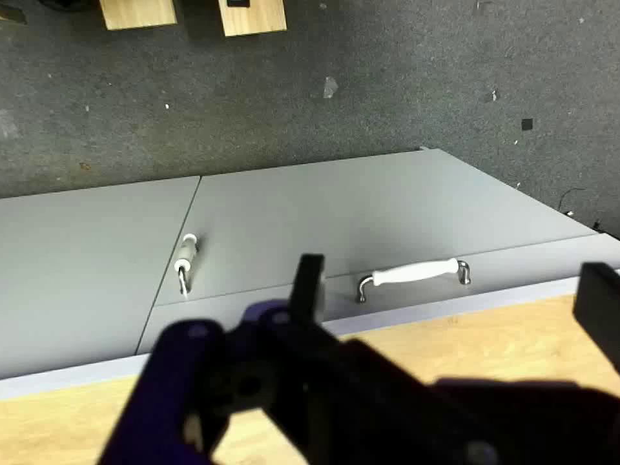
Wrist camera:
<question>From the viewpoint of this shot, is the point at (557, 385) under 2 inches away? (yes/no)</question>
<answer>No.</answer>
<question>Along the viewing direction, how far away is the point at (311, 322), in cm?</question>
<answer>11.8 centimetres.</answer>
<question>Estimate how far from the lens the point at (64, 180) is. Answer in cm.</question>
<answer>115.2 centimetres.</answer>
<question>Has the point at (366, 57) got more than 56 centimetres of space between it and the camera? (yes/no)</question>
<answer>Yes.</answer>
